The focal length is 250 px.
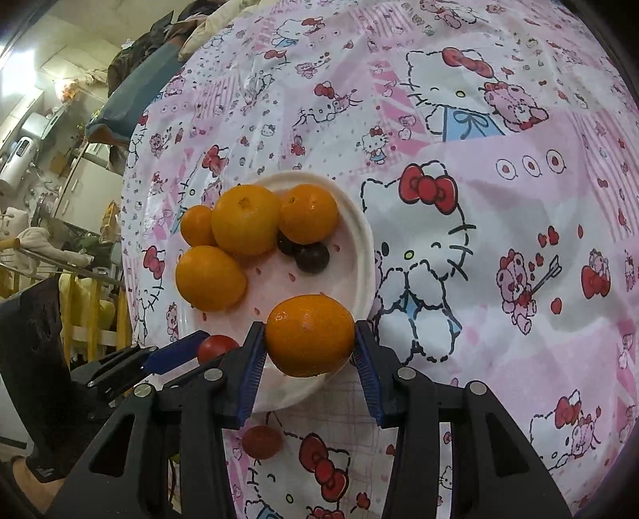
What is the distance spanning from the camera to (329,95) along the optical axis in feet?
0.714

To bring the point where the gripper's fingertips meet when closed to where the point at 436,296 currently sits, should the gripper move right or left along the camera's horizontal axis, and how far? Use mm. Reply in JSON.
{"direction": "right", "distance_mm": 73}

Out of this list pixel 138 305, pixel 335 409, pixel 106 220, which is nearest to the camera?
pixel 335 409

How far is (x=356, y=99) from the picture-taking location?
0.661 feet

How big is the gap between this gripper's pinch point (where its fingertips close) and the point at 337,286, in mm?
52

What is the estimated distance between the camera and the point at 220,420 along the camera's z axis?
0.060 m

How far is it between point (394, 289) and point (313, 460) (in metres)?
0.138

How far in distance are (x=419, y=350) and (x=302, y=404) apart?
0.299ft

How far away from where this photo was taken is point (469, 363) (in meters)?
0.109

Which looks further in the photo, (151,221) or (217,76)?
(217,76)

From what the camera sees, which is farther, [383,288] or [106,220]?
[106,220]

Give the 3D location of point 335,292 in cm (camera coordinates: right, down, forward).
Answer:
(1.8, 1.9, 17.2)

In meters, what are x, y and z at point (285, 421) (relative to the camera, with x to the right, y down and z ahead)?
(-0.018, 0.120, 0.162)

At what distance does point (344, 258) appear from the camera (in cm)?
17.1

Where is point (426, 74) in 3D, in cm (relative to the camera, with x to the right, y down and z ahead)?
(10.9, -17.8, 15.8)

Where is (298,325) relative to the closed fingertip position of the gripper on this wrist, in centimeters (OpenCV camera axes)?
(-0.6, -1.1, -2.8)

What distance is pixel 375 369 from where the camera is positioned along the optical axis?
0.080 m

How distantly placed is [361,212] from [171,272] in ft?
0.786

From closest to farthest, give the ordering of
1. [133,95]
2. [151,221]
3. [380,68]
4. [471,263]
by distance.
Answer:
1. [471,263]
2. [380,68]
3. [151,221]
4. [133,95]

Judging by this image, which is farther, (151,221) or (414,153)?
(151,221)

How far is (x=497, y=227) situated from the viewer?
11.4 centimetres

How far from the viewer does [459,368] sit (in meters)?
0.109

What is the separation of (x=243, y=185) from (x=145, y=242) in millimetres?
205

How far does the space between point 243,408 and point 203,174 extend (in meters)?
0.302

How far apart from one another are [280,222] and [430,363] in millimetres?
137

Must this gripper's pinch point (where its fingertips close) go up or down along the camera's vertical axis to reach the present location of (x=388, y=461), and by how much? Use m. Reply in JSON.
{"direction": "down", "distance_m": 0.082}

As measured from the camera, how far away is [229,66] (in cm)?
35.9
